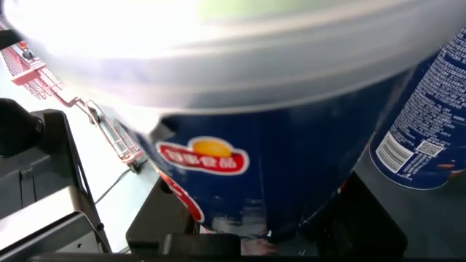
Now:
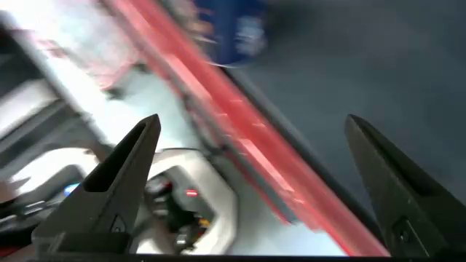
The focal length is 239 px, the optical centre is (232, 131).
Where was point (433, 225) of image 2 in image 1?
on the gripper
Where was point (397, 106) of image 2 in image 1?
out of view
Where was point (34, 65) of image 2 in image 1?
[77, 167]
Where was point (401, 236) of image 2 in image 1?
on the gripper
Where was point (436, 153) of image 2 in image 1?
out of view
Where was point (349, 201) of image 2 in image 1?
out of view
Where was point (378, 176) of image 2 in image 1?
on the gripper
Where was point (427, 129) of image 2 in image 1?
out of view
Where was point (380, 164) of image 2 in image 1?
on the gripper
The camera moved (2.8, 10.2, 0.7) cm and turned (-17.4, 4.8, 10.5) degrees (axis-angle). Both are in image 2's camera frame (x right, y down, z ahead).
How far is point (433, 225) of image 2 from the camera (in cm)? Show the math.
Same point in image 1: it moves with the camera, so can't triangulate
Estimated depth ~ 6.5 cm
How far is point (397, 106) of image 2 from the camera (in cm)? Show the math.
Same point in image 1: out of view, so can't triangulate
Estimated depth ~ 16.9 cm
